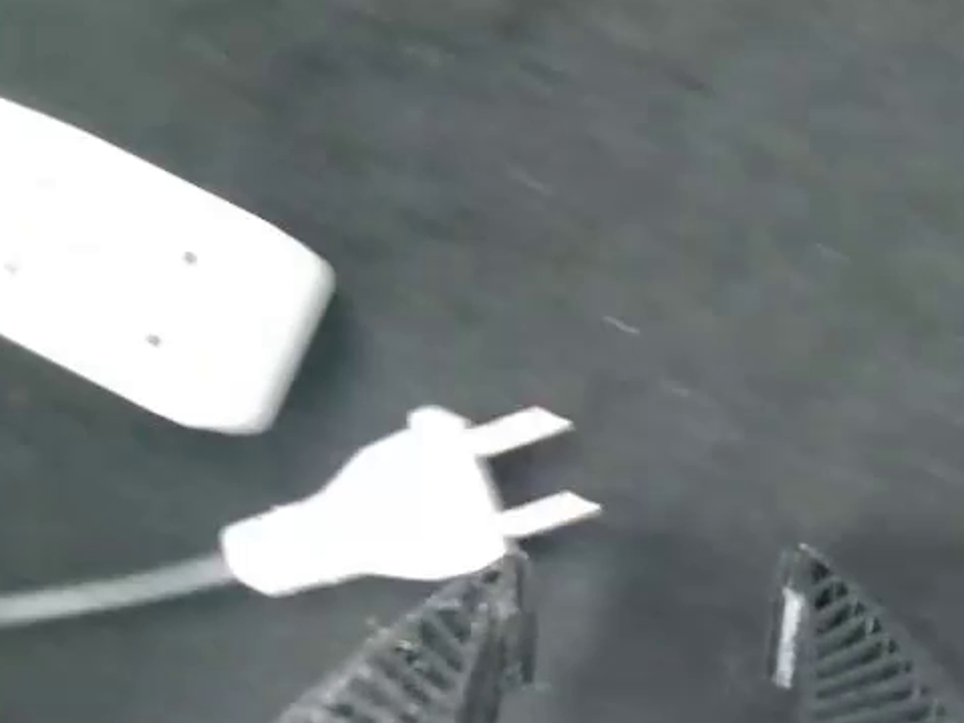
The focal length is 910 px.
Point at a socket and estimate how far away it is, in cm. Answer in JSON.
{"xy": [143, 297], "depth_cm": 12.7}
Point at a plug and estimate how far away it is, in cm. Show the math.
Pixel: (405, 514)
Opposite edges: (380, 440), (428, 579)
Size in the image = sqrt((428 - 380)^2 + (579 - 440)^2) = 147 px
Real size: about 2.2 cm
Depth = focal length * real size / size in the image = 910 * 2.2 / 147 = 13.6 cm
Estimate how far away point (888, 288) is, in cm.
14.0
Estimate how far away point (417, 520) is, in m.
0.137
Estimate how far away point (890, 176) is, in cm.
13.9
